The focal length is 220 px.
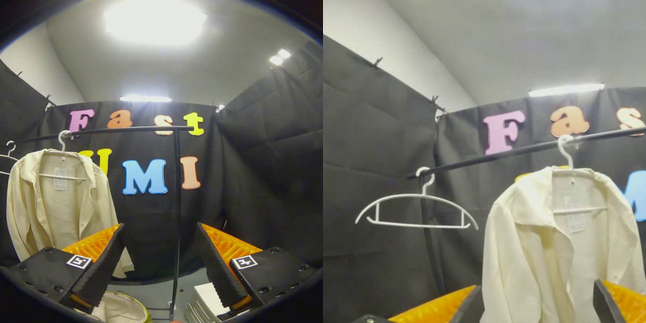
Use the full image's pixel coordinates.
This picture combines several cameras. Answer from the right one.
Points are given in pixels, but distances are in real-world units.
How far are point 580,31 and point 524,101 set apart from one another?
54.42 inches

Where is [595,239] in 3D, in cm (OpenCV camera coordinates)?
(27.5, 22.8, 46.2)

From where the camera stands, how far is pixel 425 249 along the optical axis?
114.5 cm

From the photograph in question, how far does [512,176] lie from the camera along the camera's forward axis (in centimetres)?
127.3

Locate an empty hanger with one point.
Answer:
(414, 209)

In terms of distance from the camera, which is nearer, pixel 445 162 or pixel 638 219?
pixel 638 219

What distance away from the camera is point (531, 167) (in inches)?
49.56

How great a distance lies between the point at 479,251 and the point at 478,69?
235.6cm

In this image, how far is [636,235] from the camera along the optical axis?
0.385 m

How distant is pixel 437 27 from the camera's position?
1843 millimetres

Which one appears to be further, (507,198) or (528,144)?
(528,144)

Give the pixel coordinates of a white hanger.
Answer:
(571, 170)

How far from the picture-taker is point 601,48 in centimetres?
194.7

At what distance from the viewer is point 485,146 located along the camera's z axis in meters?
1.454

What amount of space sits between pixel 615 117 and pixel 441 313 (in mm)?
1459

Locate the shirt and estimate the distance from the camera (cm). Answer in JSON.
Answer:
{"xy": [554, 270], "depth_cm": 36.5}

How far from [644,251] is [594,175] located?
2.595 feet

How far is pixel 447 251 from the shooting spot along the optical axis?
1130 mm

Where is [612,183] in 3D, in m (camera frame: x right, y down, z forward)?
(0.323, 0.061, 0.474)

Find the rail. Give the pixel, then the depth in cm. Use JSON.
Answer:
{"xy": [578, 139], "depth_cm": 50.6}

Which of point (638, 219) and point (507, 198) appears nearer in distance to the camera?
point (507, 198)
